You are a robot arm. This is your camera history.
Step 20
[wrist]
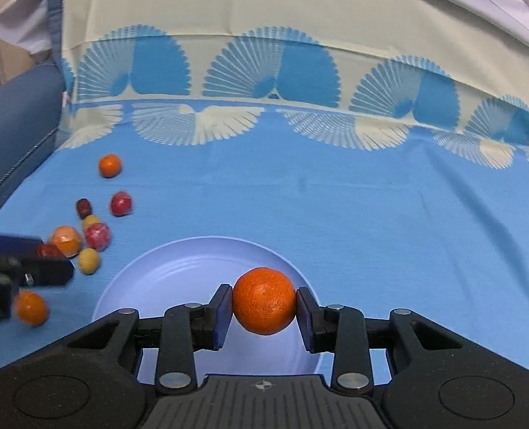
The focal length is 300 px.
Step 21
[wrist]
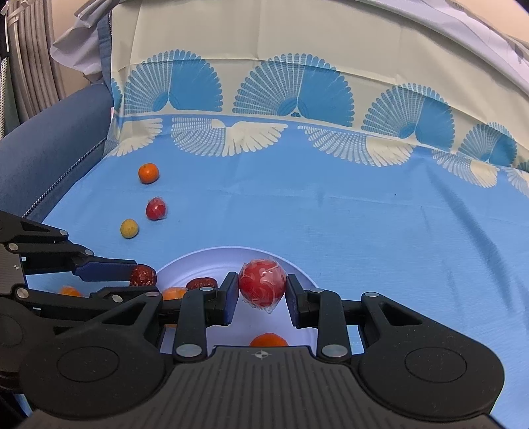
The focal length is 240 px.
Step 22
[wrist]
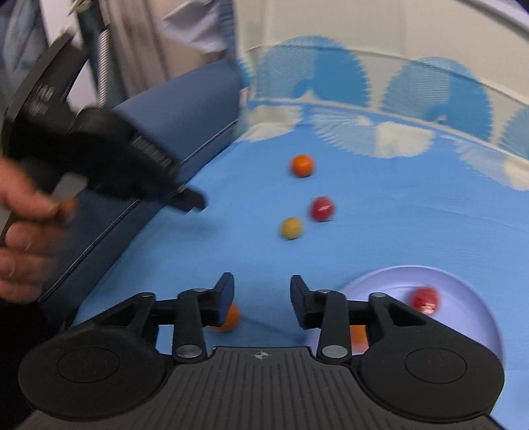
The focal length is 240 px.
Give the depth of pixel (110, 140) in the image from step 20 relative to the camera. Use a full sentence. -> Pixel (110, 140) in the image from step 20 is at a depth of 0.531 meters.
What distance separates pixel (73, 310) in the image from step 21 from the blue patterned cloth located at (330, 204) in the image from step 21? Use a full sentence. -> Going straight from pixel (73, 310) in the image from step 21 to the blue patterned cloth located at (330, 204) in the image from step 21 covers 0.340 meters.
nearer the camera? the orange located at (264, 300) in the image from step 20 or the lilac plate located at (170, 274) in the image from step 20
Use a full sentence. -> Of the lilac plate located at (170, 274) in the image from step 20 and the orange located at (264, 300) in the image from step 20, the one nearer the lens is the orange.
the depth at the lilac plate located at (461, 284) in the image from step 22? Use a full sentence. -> The distance between the lens and the lilac plate located at (461, 284) in the image from step 22 is 0.184 meters.
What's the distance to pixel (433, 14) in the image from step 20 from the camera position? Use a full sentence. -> Along the camera's viewing axis, pixel (433, 14) in the image from step 20 is 0.470 meters out.
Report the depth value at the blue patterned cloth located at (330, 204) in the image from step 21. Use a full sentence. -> The camera sees the blue patterned cloth located at (330, 204) in the image from step 21 at a depth of 0.360 meters.
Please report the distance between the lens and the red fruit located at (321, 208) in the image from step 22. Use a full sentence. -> The distance between the lens and the red fruit located at (321, 208) in the image from step 22 is 0.309 meters.
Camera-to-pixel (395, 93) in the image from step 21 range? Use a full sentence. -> The range from the camera to pixel (395, 93) in the image from step 21 is 0.465 meters.
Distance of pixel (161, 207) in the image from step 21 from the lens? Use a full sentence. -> Pixel (161, 207) in the image from step 21 appears at a camera distance of 0.340 meters.
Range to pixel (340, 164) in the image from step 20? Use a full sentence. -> Seen from the camera, pixel (340, 164) in the image from step 20 lies at a depth of 0.464 meters.
